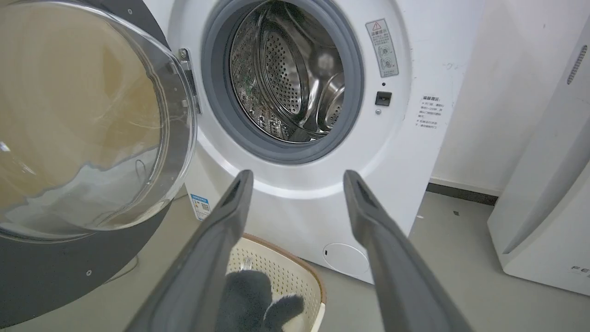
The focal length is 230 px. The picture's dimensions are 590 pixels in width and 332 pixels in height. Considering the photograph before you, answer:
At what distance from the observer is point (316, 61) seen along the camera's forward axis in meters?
0.733

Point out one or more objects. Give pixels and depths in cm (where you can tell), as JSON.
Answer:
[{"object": "machine", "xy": [295, 212], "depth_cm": 54.1}, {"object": "door", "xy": [46, 268]}]

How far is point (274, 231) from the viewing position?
1.992 feet

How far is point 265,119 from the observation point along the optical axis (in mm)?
805

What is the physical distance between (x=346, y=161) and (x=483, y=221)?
0.675 meters

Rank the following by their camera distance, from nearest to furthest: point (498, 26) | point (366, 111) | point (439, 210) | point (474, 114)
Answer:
point (366, 111), point (498, 26), point (474, 114), point (439, 210)

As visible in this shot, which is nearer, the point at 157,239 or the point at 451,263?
the point at 451,263

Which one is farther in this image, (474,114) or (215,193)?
(474,114)

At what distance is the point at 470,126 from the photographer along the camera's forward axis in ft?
2.427

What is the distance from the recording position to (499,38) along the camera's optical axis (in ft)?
2.008

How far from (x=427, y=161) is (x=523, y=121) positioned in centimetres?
59.8

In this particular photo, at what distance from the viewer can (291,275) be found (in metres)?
0.496

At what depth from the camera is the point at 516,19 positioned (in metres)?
0.578

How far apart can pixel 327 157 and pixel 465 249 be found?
0.572m

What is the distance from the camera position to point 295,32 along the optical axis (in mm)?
711

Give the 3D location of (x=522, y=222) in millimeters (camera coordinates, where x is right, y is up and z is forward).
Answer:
(573, -149, 546)

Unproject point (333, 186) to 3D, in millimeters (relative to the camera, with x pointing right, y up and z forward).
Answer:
(83, -49, 475)

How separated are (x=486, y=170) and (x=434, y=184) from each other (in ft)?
0.564
